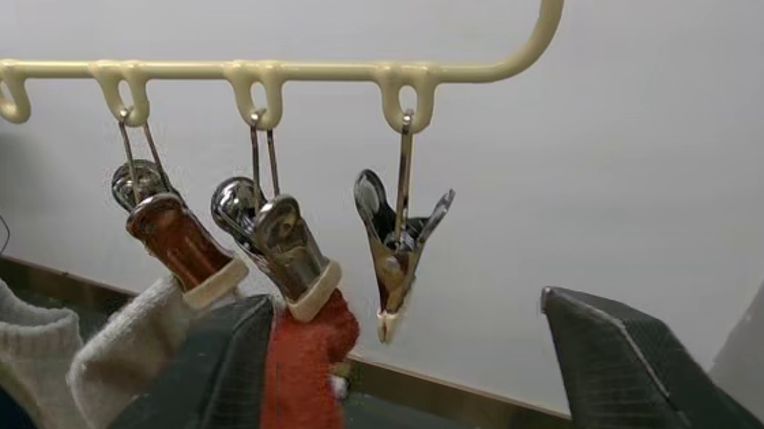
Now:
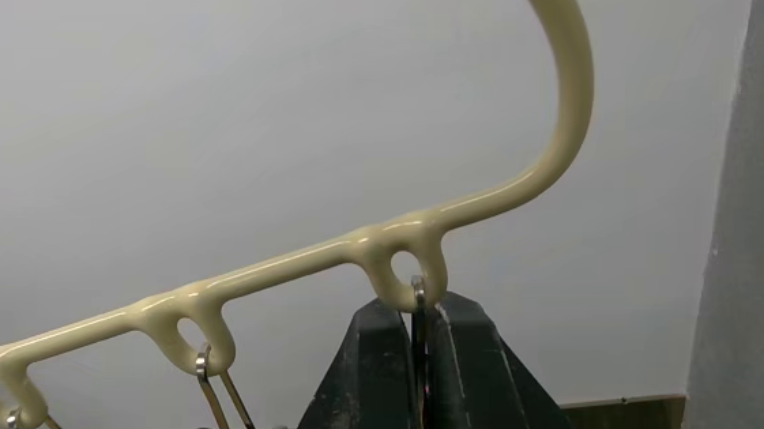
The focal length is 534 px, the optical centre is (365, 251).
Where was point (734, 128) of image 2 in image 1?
out of view
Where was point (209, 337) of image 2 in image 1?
moved
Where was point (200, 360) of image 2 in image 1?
moved
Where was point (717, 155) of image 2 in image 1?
out of view
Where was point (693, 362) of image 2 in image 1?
hidden
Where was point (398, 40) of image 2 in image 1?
[520, 9]
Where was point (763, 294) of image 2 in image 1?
out of view
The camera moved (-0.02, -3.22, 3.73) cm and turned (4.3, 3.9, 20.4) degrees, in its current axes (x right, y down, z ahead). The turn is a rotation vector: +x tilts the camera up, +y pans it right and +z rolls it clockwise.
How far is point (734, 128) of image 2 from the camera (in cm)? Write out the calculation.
Same point in image 1: out of view, so can't triangulate
Depth by eye ≈ 65.8 cm
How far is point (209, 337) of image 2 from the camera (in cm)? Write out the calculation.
Same point in image 1: it moved, so can't triangulate
Depth by eye ≈ 9.8 cm
